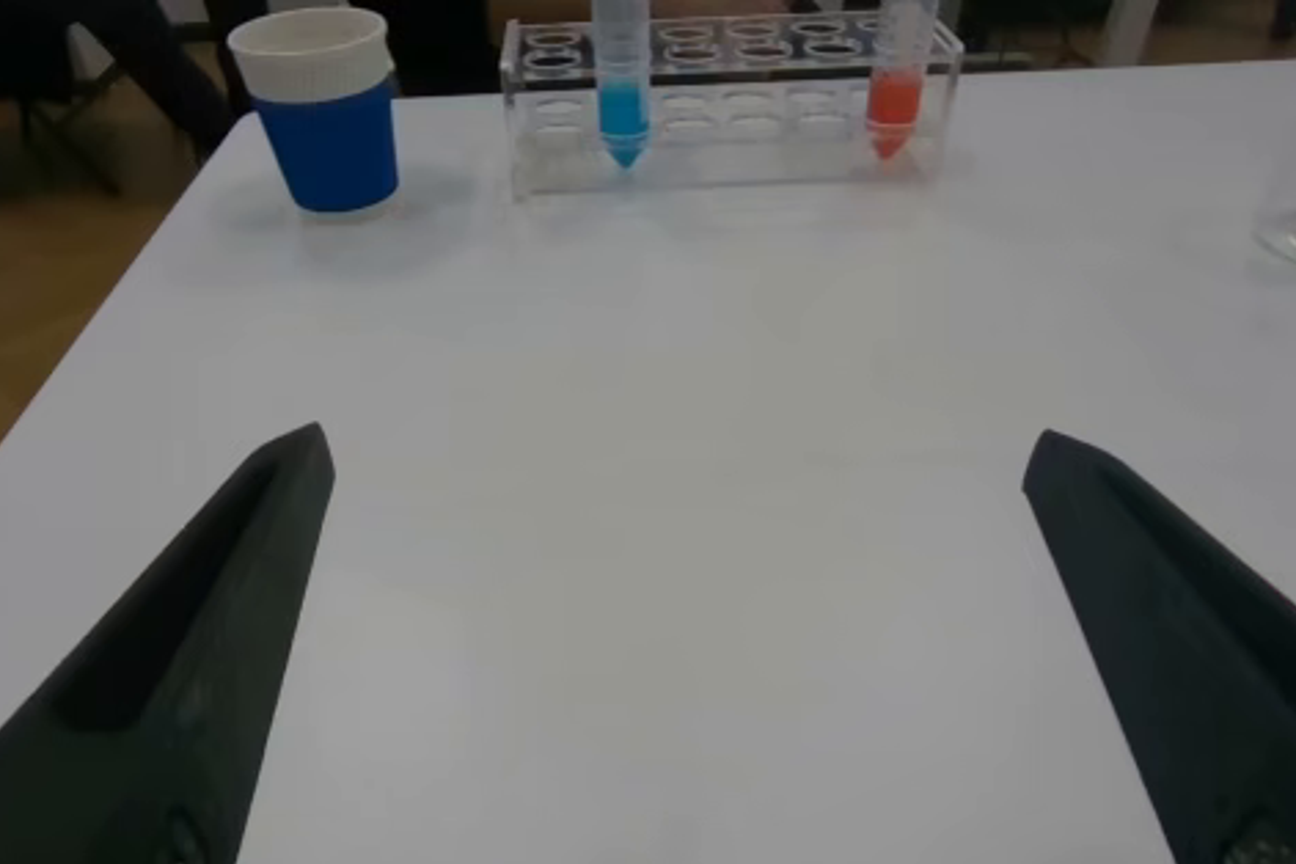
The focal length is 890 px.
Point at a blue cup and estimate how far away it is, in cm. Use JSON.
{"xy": [309, 53], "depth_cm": 40.7}
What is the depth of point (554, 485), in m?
0.32
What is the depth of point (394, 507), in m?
0.32
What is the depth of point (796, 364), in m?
0.37
